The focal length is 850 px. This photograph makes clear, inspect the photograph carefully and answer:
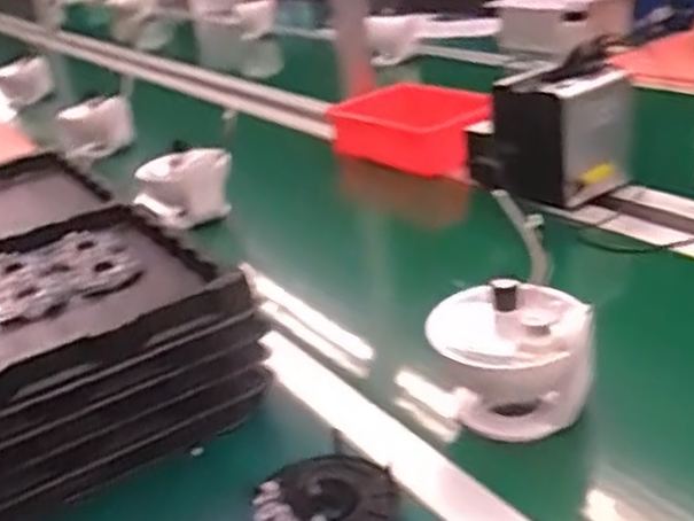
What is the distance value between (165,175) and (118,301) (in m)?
0.418

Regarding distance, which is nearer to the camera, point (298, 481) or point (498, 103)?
point (298, 481)

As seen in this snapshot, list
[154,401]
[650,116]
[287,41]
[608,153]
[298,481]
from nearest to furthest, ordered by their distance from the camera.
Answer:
[298,481], [154,401], [608,153], [650,116], [287,41]

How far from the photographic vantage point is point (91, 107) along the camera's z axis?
1.591 meters

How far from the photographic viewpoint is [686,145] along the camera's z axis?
4.486 feet

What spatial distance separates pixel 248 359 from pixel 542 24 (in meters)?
1.596

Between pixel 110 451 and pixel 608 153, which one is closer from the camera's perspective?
pixel 110 451

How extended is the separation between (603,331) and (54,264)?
28.27 inches

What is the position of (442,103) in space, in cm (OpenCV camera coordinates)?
(16.8, -27.7, 149.9)

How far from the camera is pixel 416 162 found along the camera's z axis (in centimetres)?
140.1

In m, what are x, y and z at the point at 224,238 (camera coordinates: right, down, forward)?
(-0.175, -0.032, 1.202)

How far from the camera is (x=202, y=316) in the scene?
2.194ft

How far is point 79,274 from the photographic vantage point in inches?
30.74

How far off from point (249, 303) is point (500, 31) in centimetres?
161.6

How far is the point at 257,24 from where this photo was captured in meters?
2.718

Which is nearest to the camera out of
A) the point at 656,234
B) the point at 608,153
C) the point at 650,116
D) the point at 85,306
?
the point at 85,306

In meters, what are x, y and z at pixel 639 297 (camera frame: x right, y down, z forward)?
(0.382, 0.049, 1.116)

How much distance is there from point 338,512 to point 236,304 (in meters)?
0.195

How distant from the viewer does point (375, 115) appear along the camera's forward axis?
1.411 m

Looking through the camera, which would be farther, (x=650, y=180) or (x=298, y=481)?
(x=650, y=180)

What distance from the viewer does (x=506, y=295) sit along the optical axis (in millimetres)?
650

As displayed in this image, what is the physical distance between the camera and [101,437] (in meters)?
0.644

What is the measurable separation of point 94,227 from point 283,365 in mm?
296
